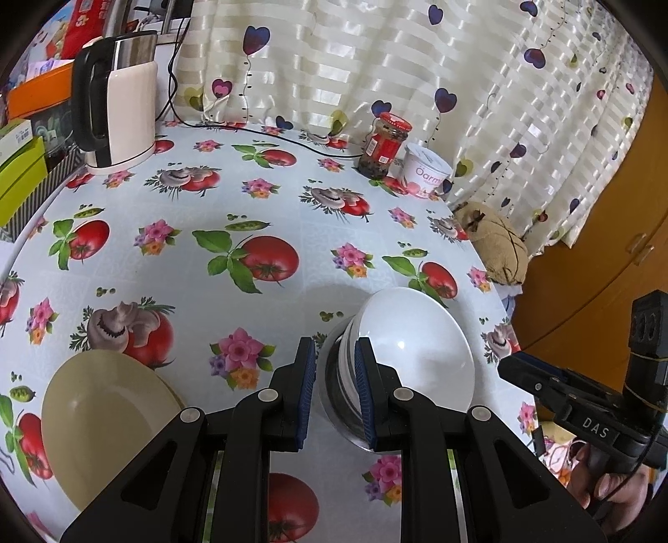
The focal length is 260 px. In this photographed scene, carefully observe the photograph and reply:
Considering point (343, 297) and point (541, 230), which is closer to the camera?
point (343, 297)

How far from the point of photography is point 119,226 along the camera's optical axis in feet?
0.758

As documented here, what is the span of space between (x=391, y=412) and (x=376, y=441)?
0.038 ft

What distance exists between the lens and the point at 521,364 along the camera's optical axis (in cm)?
14.0

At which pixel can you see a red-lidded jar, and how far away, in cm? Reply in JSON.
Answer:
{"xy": [384, 146], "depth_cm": 42.5}

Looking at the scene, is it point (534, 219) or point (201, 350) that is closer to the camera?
point (201, 350)

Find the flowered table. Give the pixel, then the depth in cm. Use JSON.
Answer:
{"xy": [167, 272], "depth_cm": 22.6}

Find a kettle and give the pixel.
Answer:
(117, 100)

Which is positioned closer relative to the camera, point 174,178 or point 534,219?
point 174,178

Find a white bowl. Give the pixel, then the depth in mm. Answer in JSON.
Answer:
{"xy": [413, 347], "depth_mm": 181}

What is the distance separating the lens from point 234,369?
0.197 meters

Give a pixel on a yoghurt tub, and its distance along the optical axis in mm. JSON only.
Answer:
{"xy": [426, 171], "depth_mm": 454}

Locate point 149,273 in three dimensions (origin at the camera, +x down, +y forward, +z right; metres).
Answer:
(-0.007, 0.216, -0.188)

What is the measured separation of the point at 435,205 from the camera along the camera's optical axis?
1.694ft

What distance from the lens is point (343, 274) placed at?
0.301 meters

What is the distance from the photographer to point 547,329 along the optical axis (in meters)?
0.739

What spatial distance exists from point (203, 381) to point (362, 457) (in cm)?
15.0

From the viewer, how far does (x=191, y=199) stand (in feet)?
0.969

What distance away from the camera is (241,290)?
0.803ft

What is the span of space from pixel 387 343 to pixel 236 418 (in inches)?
5.16

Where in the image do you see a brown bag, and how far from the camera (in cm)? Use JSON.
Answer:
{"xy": [497, 242], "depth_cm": 59.8}

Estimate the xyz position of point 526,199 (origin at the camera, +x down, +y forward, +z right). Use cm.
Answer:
(-29.6, 70.5, 70.8)

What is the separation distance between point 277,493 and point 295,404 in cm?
14.7
